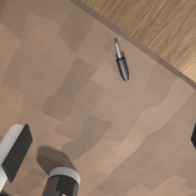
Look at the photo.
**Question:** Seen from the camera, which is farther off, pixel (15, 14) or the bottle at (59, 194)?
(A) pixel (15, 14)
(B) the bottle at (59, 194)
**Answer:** B

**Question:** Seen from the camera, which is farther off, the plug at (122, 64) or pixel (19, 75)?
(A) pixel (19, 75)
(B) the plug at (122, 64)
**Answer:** A

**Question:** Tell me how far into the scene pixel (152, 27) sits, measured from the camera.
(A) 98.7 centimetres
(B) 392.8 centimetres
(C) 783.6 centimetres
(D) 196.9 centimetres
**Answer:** A

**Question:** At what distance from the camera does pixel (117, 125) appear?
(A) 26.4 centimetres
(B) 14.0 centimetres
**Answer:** A

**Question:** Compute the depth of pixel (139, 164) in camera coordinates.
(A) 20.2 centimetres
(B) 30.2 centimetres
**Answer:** B

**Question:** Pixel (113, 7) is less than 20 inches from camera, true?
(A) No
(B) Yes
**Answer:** A

